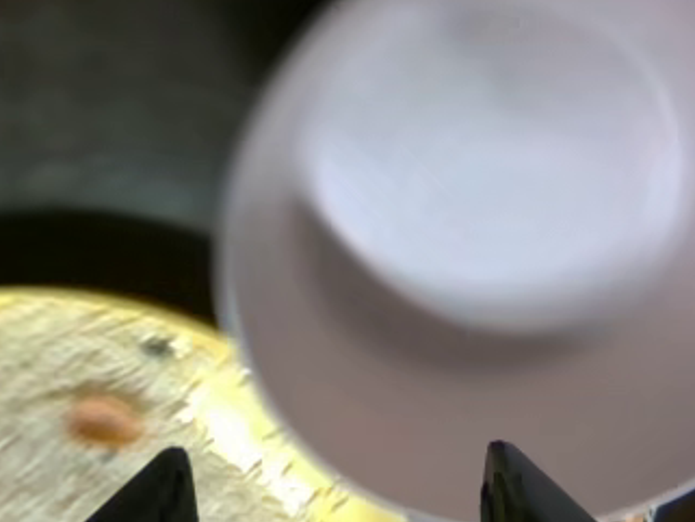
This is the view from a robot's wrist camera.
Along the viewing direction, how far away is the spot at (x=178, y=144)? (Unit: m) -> Maybe 0.159 metres.
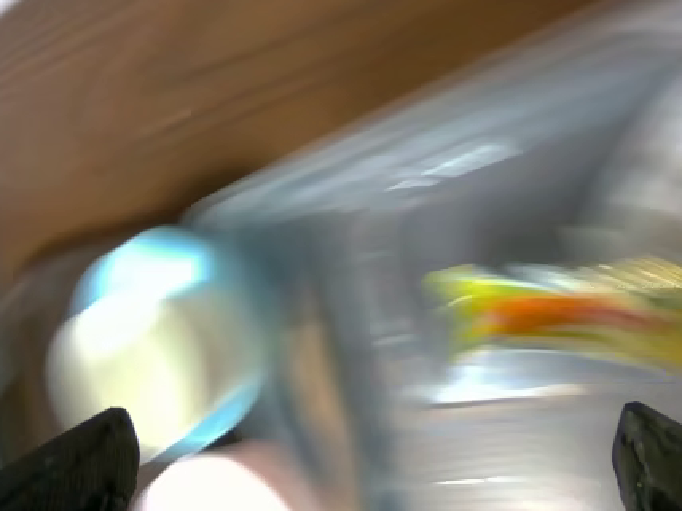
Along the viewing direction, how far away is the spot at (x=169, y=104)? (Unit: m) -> Maybe 0.311 metres.
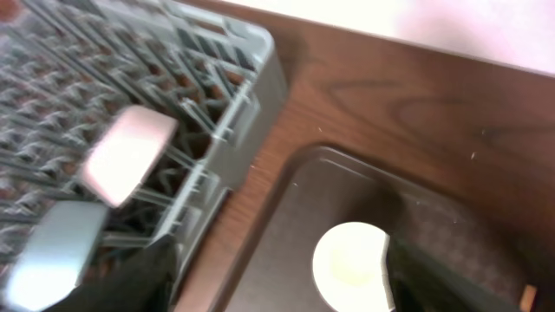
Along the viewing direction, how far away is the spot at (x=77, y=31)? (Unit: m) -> Maybe 0.453 metres.
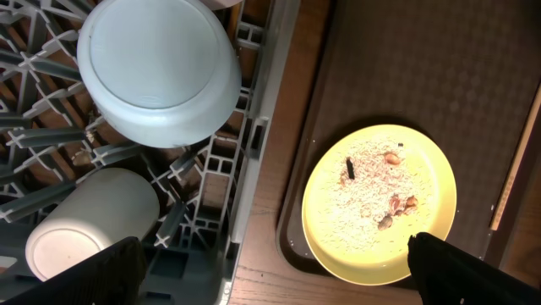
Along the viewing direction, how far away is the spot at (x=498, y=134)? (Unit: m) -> Maybe 0.338 metres.
